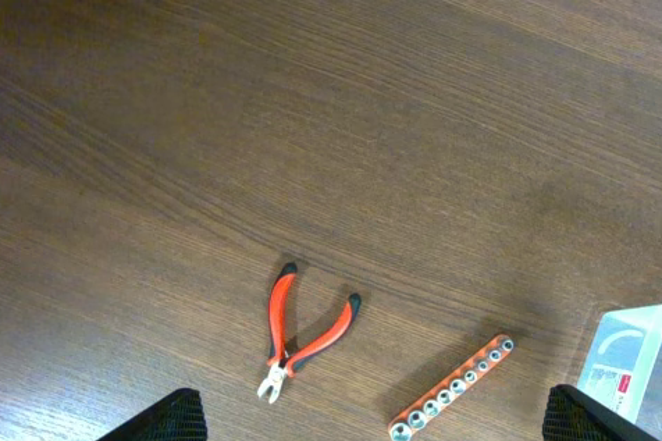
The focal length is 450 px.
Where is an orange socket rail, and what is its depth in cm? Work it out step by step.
Position in the image: (455, 384)
Edges: (391, 438), (509, 338)
Apparent size = √((509 − 391)² + (438 − 338)²) = 155 px
Physical size ≈ 12.3 cm
Distance = focal length × physical size / apparent size = 450 × 12.3 / 155 = 35.7 cm
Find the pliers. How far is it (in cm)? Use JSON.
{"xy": [285, 363], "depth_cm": 35.9}
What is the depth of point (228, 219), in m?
0.38
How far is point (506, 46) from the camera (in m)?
0.41
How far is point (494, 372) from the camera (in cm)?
36.8
